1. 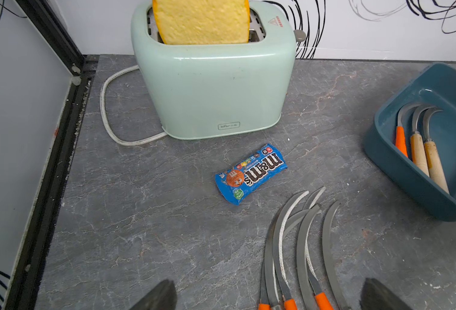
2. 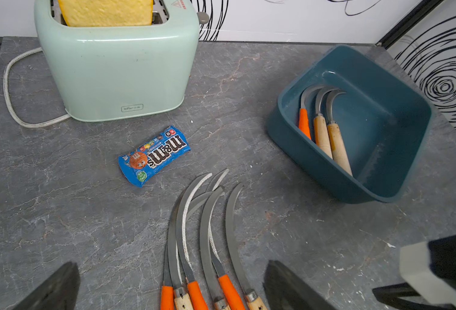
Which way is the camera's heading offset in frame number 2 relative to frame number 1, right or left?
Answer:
Right
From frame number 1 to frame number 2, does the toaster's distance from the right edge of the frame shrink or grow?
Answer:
Grow
